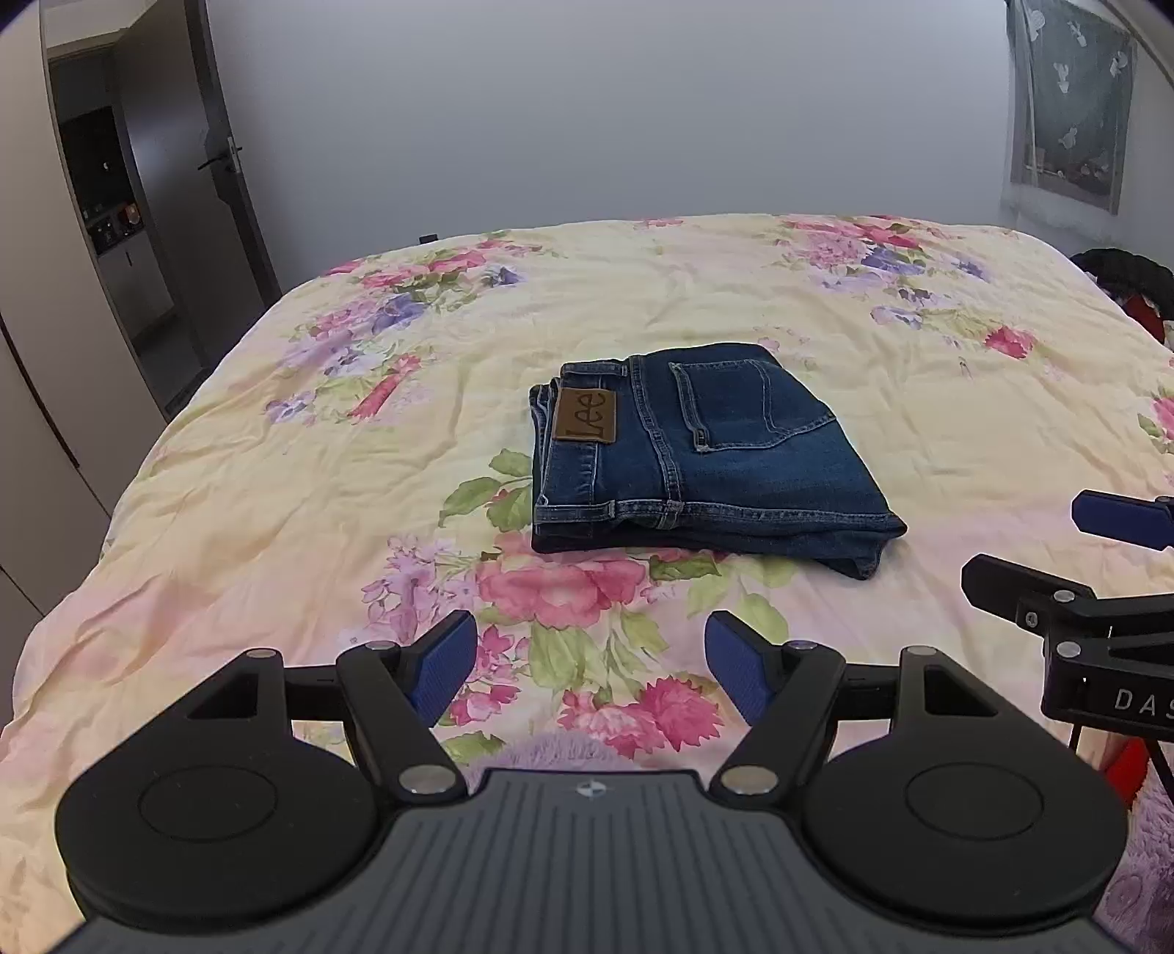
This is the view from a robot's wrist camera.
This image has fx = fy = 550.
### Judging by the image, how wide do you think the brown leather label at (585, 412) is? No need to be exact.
5 centimetres

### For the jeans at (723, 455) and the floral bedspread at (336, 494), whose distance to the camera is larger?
the floral bedspread

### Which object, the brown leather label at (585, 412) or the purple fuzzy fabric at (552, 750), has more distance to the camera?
the brown leather label

